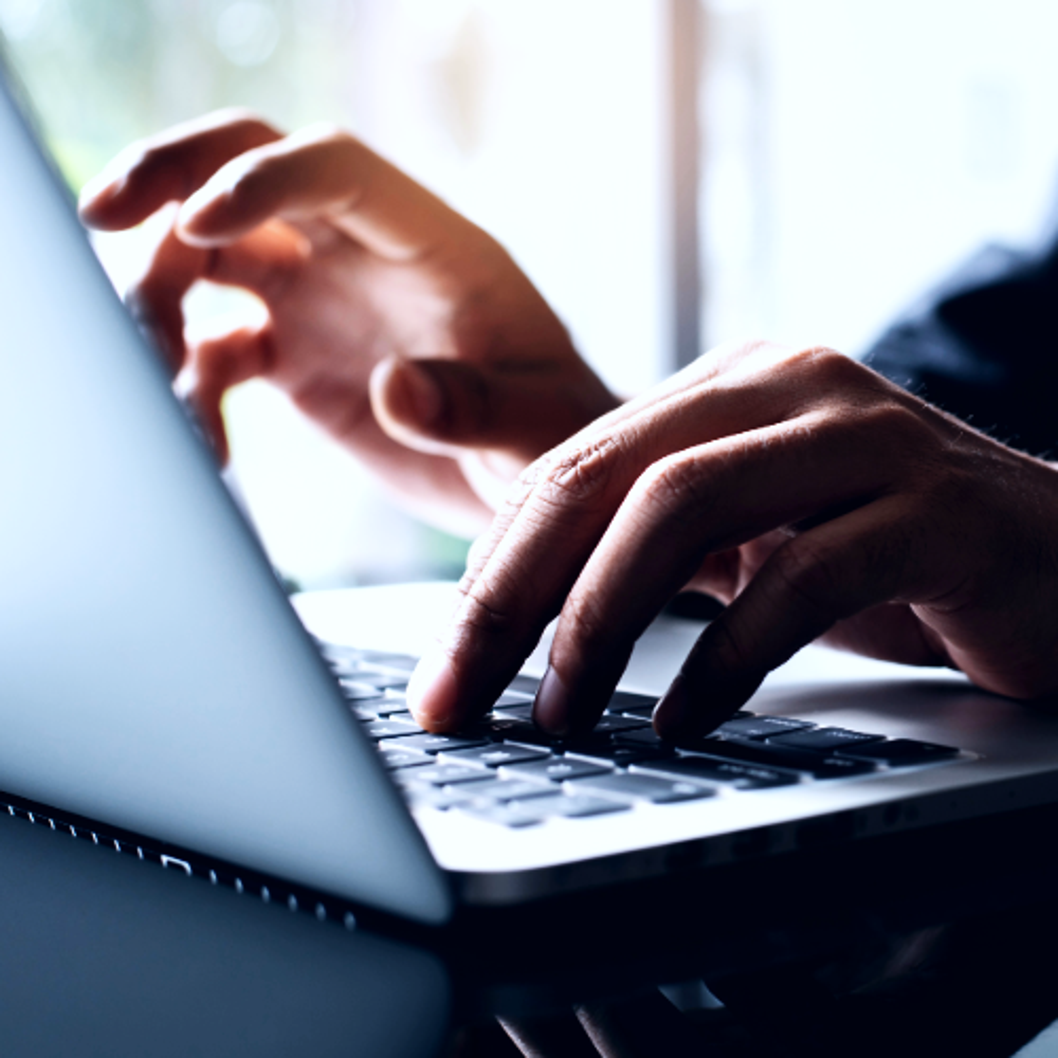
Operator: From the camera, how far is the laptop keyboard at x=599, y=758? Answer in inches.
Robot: Looks like 15.7 inches.
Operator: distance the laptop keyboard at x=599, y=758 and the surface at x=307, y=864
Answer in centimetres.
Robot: Roughly 8.9 centimetres in a straight line.
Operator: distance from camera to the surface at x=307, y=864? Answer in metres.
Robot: Roughly 0.332 metres from the viewpoint.
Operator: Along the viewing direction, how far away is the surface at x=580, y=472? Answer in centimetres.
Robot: About 45.3 centimetres.
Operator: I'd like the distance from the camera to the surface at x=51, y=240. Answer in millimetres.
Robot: 328 millimetres, roughly.
